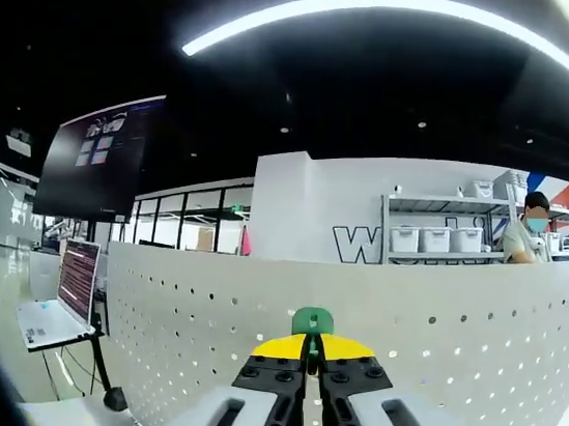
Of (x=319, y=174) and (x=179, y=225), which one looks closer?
(x=319, y=174)

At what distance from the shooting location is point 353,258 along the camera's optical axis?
7.933ft

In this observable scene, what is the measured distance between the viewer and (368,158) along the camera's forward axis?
8.856ft

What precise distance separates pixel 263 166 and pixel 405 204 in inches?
76.25

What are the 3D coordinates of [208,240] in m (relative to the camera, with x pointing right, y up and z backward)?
(-1.434, -0.503, -3.954)

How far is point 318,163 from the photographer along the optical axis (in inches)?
116.13

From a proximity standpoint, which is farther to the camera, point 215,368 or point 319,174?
point 319,174

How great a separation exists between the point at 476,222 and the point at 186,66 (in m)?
3.838

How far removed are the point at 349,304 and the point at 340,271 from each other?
24 mm

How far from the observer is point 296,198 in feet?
8.939

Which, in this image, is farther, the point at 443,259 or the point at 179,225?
the point at 179,225

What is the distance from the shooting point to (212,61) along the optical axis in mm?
1753

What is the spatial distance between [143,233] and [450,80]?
6.438 meters

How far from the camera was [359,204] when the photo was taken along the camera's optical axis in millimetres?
2564

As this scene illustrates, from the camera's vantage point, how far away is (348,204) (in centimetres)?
261.6

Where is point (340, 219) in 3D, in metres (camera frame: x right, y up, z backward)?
(0.677, -0.072, -2.604)

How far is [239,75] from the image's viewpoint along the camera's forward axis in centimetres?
194.7
